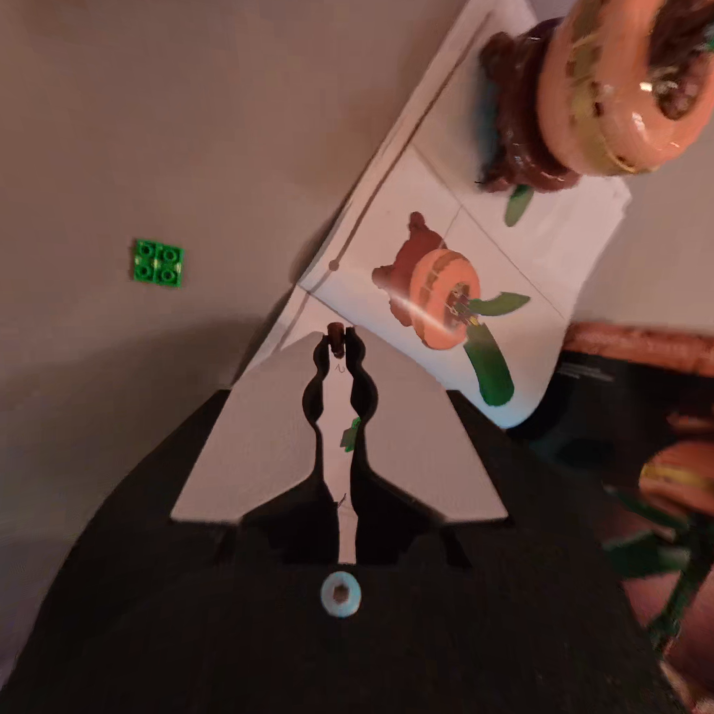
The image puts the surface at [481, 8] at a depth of 17.8 centimeters.
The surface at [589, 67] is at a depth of 13.5 centimeters.
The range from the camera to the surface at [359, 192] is 16.6 centimeters.
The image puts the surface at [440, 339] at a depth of 19.1 centimeters.
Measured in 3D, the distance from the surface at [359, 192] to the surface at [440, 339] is 8.7 centimeters.
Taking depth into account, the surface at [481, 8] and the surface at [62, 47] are 19.1 centimeters apart.
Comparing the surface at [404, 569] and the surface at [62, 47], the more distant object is the surface at [62, 47].
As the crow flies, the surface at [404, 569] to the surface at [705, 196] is 42.0 centimeters.
